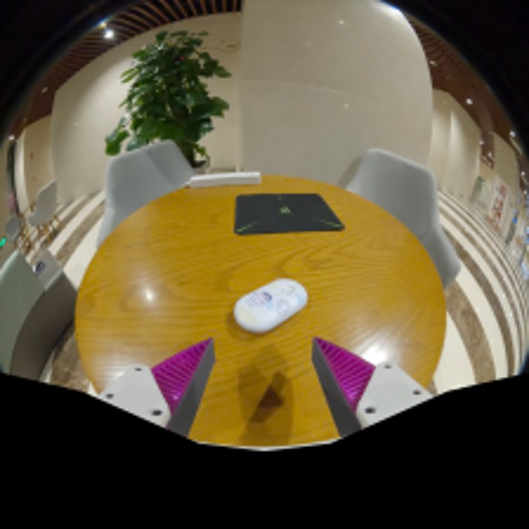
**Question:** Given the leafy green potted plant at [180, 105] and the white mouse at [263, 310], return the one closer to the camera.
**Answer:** the white mouse

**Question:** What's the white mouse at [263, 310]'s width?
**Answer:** 4.8 cm

